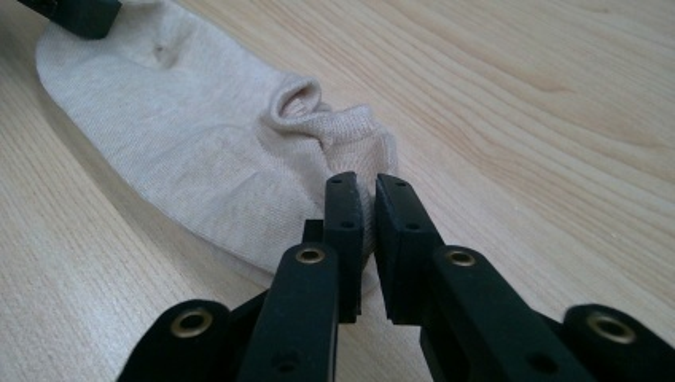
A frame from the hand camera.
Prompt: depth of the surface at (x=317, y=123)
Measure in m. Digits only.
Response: 0.125

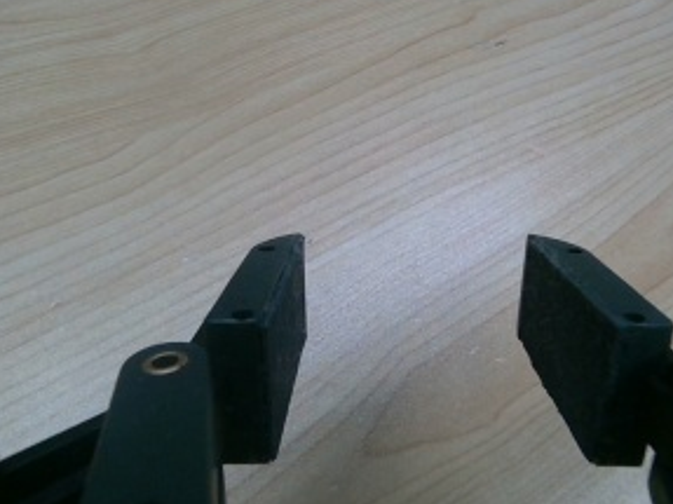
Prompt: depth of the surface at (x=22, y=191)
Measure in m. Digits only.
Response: 0.172

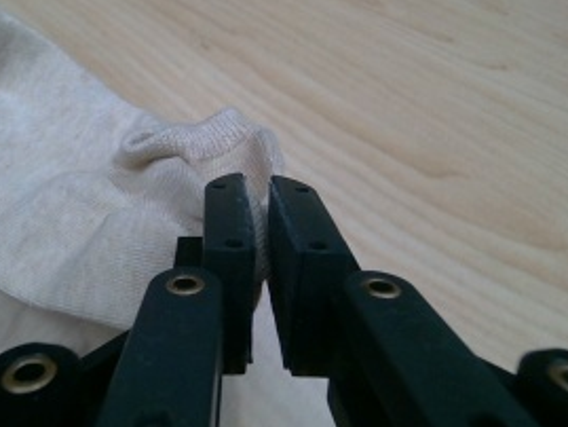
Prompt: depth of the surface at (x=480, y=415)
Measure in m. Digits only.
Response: 0.050

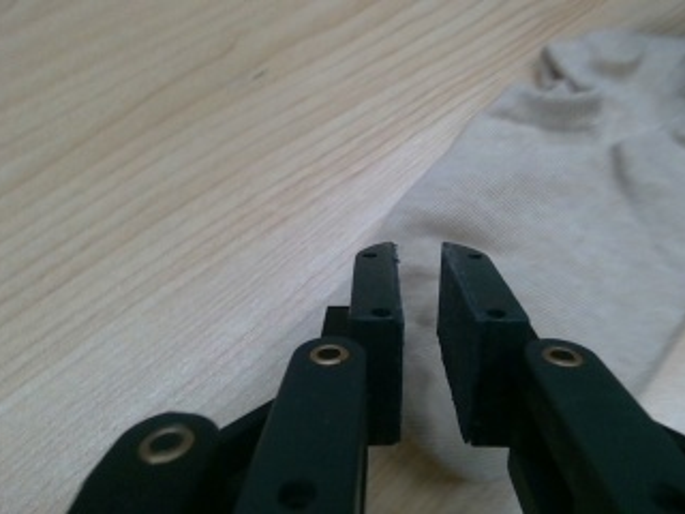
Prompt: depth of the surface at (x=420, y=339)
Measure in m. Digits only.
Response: 0.106

